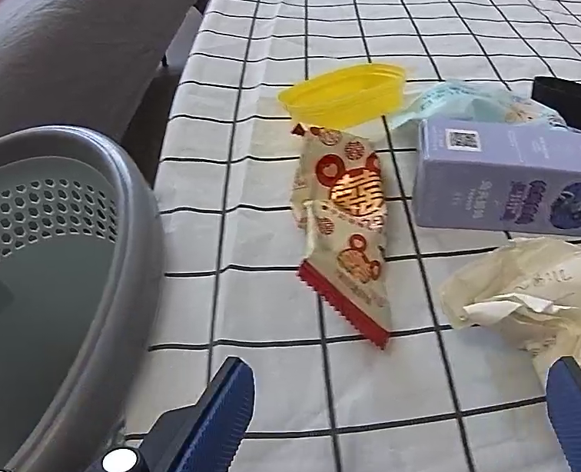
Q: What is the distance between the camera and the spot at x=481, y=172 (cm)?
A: 19.1
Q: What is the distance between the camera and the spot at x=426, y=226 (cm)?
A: 22.1
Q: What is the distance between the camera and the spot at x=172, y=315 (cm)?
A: 20.0
